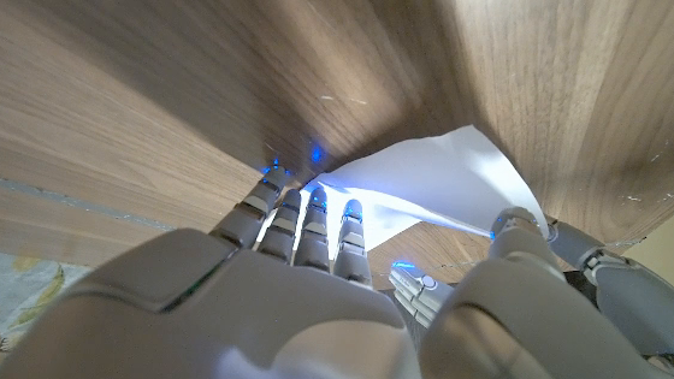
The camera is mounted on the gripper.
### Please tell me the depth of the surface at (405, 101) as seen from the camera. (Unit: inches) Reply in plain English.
The camera is separated from the surface at (405, 101) by 5.3 inches.

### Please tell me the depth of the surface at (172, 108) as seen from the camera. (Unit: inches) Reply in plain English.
The camera is separated from the surface at (172, 108) by 5.4 inches.

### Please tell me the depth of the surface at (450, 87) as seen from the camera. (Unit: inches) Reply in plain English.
The camera is separated from the surface at (450, 87) by 5.0 inches.

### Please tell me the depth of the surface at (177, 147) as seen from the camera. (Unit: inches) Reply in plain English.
The camera is separated from the surface at (177, 147) by 6.4 inches.

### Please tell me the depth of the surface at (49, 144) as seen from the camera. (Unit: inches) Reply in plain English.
The camera is separated from the surface at (49, 144) by 6.3 inches.

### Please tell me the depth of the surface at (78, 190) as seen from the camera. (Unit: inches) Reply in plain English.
The camera is separated from the surface at (78, 190) by 8.1 inches.

